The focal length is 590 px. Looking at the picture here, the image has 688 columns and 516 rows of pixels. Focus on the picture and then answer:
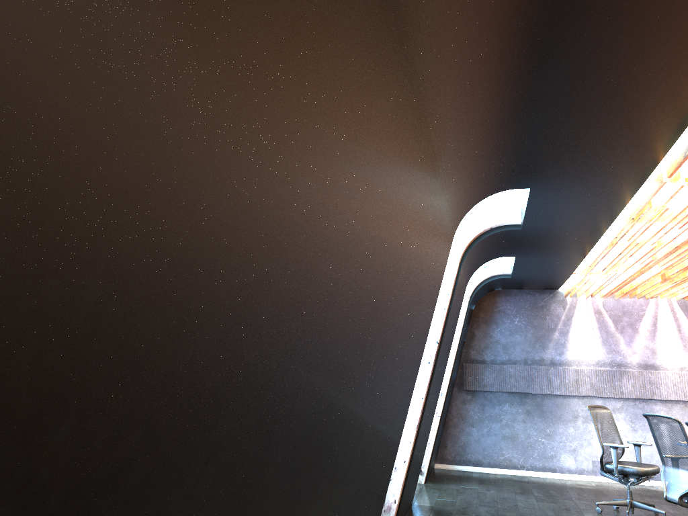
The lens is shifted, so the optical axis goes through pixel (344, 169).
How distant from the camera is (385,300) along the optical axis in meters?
2.82

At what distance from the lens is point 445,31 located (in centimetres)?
246

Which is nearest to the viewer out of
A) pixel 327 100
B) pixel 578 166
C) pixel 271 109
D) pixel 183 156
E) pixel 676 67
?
pixel 183 156

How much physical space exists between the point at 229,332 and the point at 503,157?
3.36 meters

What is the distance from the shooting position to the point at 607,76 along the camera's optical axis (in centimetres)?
317

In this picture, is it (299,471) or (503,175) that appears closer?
(299,471)

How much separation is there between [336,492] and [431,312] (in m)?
2.08

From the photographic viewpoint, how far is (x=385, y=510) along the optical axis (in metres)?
5.68

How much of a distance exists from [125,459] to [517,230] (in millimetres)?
5892

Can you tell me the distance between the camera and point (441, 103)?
9.60ft

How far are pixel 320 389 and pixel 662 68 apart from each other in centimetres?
238

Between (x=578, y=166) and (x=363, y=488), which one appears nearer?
(x=363, y=488)

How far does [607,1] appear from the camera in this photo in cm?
255

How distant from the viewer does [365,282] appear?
7.75 ft

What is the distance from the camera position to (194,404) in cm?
119

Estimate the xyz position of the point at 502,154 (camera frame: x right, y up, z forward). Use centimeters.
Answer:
(114, 11, 422)

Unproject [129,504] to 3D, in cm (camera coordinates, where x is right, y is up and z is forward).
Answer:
(-38, -59, 104)

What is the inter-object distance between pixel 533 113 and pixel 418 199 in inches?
42.3

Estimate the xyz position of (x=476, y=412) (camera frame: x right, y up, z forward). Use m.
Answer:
(2.30, -4.24, 10.27)

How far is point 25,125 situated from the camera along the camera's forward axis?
0.66 meters

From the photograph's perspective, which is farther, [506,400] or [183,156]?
[506,400]

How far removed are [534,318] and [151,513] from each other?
10369mm

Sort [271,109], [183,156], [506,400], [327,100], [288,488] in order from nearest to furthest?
[183,156]
[271,109]
[327,100]
[288,488]
[506,400]
